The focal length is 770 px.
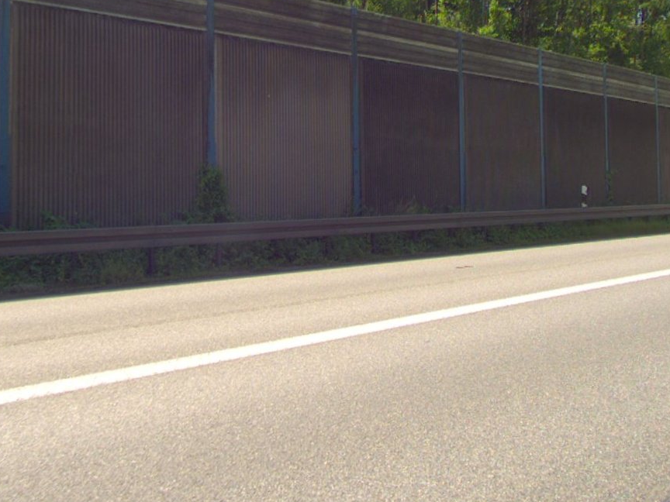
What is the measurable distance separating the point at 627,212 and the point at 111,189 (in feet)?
52.5

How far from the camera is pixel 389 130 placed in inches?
687

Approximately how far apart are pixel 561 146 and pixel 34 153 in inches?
641

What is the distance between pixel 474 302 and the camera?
943cm

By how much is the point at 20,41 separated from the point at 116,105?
72.8 inches

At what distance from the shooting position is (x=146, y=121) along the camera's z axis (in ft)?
41.4

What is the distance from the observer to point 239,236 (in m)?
12.4

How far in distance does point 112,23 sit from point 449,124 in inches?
374

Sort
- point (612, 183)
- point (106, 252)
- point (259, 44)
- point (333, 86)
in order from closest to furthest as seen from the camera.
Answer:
point (106, 252)
point (259, 44)
point (333, 86)
point (612, 183)

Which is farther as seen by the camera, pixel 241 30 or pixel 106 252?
pixel 241 30

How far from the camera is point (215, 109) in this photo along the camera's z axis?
13.8 meters

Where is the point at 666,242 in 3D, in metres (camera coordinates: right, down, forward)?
(7.63, -0.27, 19.28)

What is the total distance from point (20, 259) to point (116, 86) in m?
3.40

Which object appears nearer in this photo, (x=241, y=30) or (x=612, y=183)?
(x=241, y=30)

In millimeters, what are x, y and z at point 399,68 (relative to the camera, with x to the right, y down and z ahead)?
(1448, -4008, 17595)

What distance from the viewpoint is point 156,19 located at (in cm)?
1279

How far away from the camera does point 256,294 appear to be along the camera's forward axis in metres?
9.59

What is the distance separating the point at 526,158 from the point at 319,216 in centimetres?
817

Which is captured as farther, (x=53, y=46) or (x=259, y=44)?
(x=259, y=44)

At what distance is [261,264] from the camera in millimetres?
12411

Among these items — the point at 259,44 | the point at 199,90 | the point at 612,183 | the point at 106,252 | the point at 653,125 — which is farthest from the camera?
the point at 653,125

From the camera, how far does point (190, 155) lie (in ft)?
43.8

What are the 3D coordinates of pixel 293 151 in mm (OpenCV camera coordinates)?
(-844, -1902, 15255)
